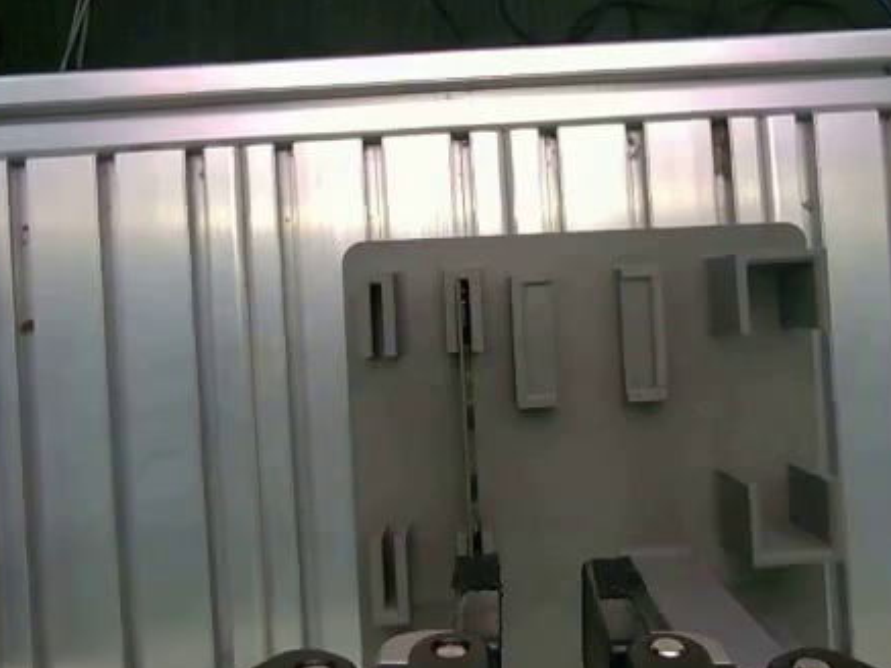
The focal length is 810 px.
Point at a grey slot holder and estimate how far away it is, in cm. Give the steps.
Location: (796, 540)
Edge pixels: (720, 521), (830, 512)
Apparent span = √((830 − 720)² + (521 − 512)²) = 110 px
Physical span ≈ 4.5 cm
Distance from the camera = focal length × physical span ÷ apparent span = 810 × 4.5 ÷ 110 = 33.1 cm
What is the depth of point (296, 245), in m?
0.364
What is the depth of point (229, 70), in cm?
36.1
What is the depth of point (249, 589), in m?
0.355
